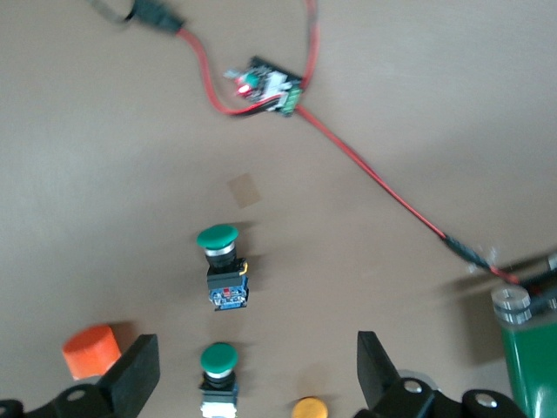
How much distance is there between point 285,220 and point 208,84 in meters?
0.143

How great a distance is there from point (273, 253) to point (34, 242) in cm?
24.3

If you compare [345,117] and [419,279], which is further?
[419,279]

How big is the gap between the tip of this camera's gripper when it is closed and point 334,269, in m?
0.193

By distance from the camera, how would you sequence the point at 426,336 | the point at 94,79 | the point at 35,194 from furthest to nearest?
the point at 426,336
the point at 35,194
the point at 94,79

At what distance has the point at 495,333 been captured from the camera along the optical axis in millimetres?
367

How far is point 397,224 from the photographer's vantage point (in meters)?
0.332

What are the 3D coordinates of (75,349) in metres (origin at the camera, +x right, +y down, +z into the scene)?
(-0.205, 0.136, 0.332)

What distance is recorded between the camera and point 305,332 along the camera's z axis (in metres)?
0.369

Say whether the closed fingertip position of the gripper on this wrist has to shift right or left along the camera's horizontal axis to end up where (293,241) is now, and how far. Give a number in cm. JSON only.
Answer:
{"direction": "right", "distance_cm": 2.3}

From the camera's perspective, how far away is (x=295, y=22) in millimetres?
281

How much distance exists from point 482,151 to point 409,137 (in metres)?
0.071

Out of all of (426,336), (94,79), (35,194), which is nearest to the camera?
(94,79)

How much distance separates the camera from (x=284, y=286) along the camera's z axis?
1.158ft

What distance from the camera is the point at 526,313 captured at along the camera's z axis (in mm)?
284

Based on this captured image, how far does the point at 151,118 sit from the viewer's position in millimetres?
304

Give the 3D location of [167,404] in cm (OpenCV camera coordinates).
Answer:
(-13.6, 22.9, 39.9)

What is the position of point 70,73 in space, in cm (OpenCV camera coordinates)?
(-18.6, -12.2, 29.4)

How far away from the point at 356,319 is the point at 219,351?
0.496ft

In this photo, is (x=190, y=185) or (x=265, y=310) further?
(x=265, y=310)

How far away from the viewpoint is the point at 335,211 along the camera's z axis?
329 mm

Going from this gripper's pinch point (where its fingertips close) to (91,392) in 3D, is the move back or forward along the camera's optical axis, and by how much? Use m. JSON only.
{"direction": "back", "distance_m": 0.060}

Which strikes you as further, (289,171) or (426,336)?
(426,336)

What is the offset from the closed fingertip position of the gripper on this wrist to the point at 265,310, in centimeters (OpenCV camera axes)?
(-0.7, 4.2, 19.7)

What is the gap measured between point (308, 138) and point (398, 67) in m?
0.098

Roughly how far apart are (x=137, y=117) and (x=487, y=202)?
1.114ft

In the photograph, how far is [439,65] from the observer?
0.290 m
